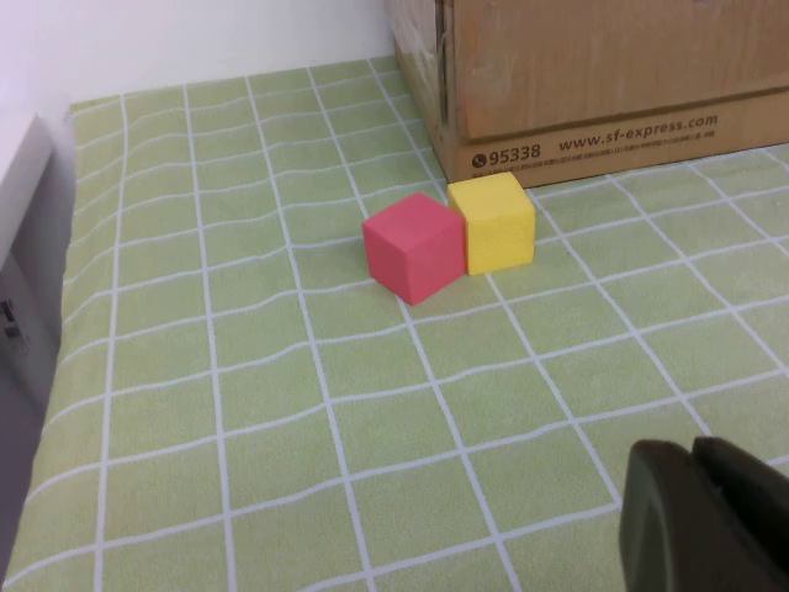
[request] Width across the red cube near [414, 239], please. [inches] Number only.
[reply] 2.3
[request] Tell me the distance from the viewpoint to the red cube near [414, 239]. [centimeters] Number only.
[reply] 36.1
